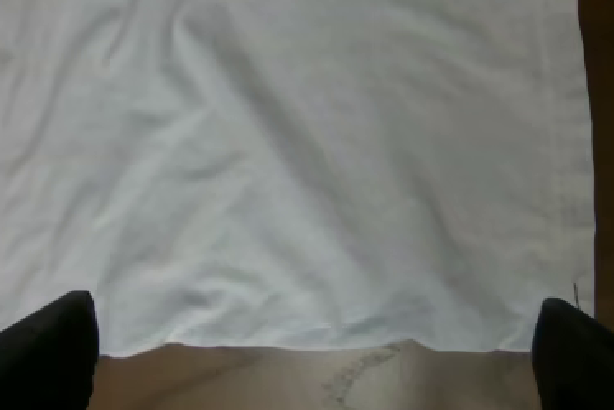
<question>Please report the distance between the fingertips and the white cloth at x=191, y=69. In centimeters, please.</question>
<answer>roughly 25.0 cm</answer>
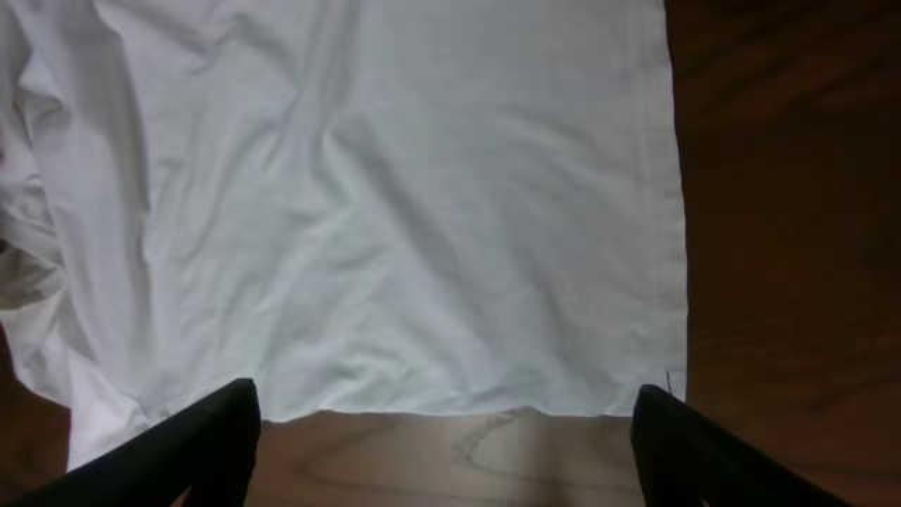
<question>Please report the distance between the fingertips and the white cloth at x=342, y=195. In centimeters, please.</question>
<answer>roughly 24.6 cm</answer>
